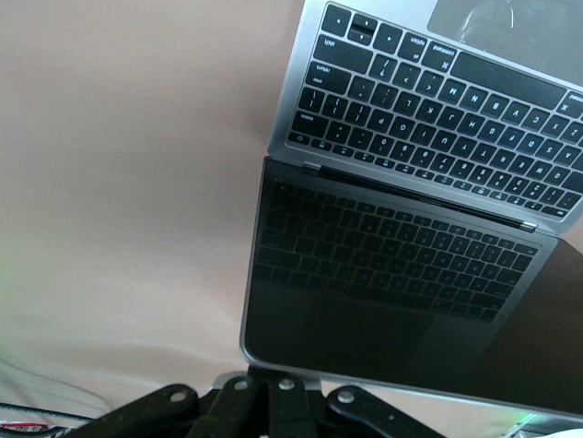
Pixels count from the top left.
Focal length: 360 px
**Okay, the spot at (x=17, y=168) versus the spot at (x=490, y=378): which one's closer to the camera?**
the spot at (x=490, y=378)

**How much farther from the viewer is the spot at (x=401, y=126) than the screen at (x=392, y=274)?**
approx. 7.2 centimetres

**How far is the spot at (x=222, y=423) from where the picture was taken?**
approx. 9.0 centimetres

